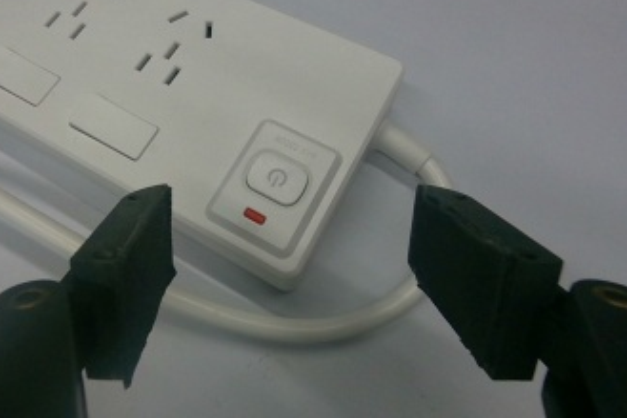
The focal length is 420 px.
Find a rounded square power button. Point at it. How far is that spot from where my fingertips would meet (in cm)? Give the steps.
Where the fingertips would meet: at (287, 212), depth ≈ 11.2 cm
Rounded square power button: at (277, 174), depth ≈ 12.8 cm
Ahead = object depth − fingertip depth = 12.8 − 11.2 = 1.6 cm
Right of the fingertips ≈ -0.2 cm
Down from the fingertips ≈ -1.1 cm
Total distance = √(ahead² + right² + down²) = √(1.6² + (-0.2)² + (-1.1)²) = 2.0 cm
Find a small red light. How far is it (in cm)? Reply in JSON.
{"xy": [250, 212], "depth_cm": 12.4}
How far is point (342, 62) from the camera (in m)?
0.144
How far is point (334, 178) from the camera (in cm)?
12.9
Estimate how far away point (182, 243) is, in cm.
14.9
